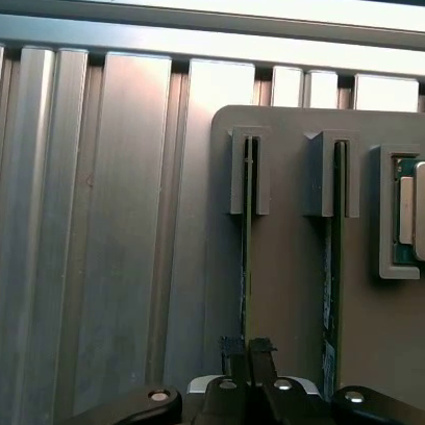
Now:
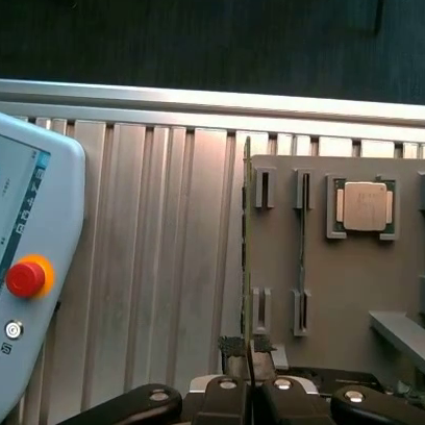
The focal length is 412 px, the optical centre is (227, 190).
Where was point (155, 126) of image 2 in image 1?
[25, 47]
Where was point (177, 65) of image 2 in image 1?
hidden
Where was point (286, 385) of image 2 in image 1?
on the gripper
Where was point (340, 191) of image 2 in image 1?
[406, 179]
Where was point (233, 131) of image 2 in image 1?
[185, 60]
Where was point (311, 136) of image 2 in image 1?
[340, 73]
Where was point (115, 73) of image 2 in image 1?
hidden
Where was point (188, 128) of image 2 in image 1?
[92, 52]
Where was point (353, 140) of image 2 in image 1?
[421, 81]
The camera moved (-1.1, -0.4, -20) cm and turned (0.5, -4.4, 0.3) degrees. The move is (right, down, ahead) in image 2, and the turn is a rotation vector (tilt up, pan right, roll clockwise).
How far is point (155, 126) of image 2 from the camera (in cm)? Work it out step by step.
Match in image 1: (25, 47)
Lens distortion: small
Without the rotation = (25, 47) rotated by (-0.5, 4.4, -0.3) degrees = (63, 57)
Parallax in x = 63 − 155 = -92 px
Pixels from centre = 63 − 227 = -164 px
Depth = (focal length × move right − pixels from centre × move ahead) / parallax = (412 × (-1.1) − (-164) × (-20)) / (-92) = (-453.2 − 3280) / (-92) = -3733.2 / (-92) = 40.6 cm
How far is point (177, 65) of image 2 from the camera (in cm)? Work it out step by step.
Match in image 1: hidden, so can't triangulate
Depth by eye ≈ 127.1 cm
